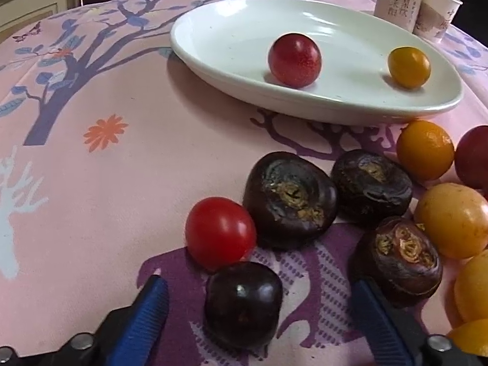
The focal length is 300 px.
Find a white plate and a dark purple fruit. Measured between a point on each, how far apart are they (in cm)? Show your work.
White plate: at (225, 39), depth ≈ 25.8 cm
Dark purple fruit: at (290, 202), depth ≈ 12.9 cm
Difference across the image ≈ 16.6 cm
Depth difference = 25.8 − 12.9 = 12.9 cm
Total distance = √(difference across the image² + depth difference²) = √(16.6² + 12.9²) = 21.0 cm
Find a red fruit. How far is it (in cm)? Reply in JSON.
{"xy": [293, 56], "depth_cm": 18.7}
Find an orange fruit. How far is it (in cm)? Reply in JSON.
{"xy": [424, 144], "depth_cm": 15.0}
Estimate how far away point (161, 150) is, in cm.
16.9
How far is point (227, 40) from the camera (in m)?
0.26
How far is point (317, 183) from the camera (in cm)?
13.5
